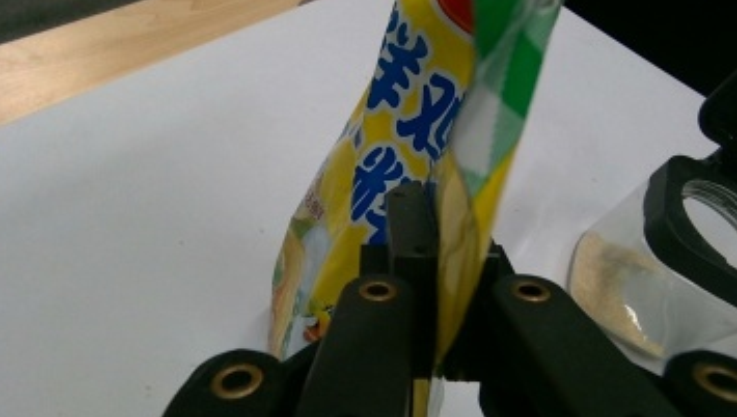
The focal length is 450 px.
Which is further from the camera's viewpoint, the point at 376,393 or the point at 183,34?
the point at 183,34

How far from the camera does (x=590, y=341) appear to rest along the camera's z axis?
0.201 feet

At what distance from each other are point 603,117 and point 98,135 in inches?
14.98

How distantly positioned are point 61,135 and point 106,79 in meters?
0.071

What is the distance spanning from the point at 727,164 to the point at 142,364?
12.21 inches

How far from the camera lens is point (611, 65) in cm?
44.5

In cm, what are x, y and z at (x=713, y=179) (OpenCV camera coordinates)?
(18.5, -1.6, 23.6)

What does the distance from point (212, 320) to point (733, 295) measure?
0.779 feet

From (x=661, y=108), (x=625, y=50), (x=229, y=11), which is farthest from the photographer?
(x=625, y=50)

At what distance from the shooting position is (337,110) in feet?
1.006

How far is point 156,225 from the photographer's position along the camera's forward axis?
0.743 feet

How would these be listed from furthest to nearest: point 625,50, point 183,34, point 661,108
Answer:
point 625,50 > point 661,108 > point 183,34

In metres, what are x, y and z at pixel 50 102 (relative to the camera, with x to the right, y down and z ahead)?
(-0.191, -0.064, 0.274)

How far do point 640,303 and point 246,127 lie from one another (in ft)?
0.808

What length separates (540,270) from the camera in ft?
0.895

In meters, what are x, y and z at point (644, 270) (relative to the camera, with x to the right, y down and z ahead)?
(0.140, 0.032, 0.224)

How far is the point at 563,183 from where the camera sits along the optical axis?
32.5 centimetres

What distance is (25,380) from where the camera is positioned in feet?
0.575

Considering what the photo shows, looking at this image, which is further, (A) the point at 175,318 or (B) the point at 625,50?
(B) the point at 625,50

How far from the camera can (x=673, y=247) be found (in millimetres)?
202

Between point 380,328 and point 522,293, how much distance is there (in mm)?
26

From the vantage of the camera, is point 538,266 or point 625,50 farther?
point 625,50

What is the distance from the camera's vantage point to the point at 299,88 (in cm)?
31.0
